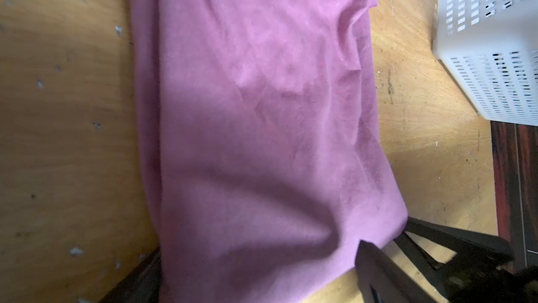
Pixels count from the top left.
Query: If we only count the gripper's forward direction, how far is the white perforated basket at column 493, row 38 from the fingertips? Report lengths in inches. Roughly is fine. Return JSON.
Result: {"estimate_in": 8}
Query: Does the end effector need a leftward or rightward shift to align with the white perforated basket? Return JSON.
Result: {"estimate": "right"}
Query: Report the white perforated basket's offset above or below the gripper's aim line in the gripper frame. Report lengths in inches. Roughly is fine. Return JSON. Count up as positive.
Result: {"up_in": 3}
